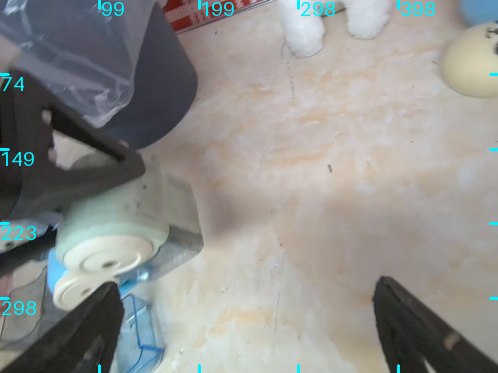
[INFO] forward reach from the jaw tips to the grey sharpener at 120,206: 2 inches
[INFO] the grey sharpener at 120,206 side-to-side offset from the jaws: 3 inches left
